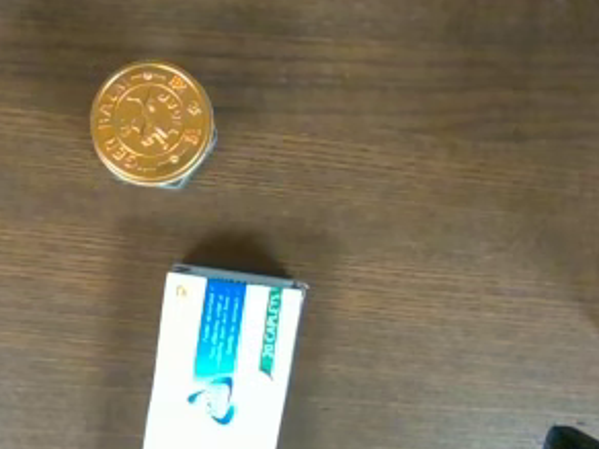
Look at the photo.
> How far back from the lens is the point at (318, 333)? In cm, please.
roughly 26.9 centimeters
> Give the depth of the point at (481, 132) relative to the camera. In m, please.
roughly 0.279 meters
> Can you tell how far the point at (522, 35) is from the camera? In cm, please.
roughly 28.2 centimeters
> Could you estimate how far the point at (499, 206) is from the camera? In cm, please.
roughly 28.0 centimeters
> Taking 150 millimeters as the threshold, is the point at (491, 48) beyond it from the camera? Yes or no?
yes
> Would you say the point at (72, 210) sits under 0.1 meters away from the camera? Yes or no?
no
